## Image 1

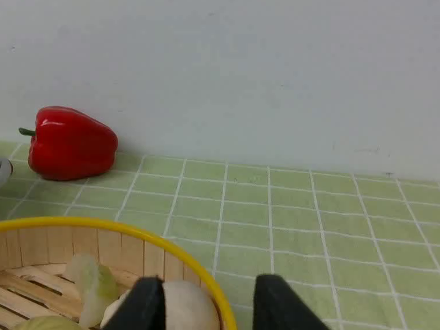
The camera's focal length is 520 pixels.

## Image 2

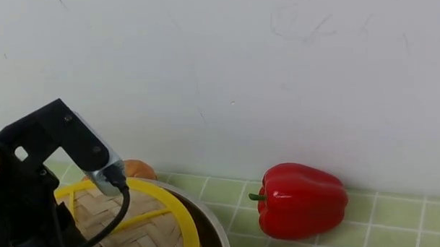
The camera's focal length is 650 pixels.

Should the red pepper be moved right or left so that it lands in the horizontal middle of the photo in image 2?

left

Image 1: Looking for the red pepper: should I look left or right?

left

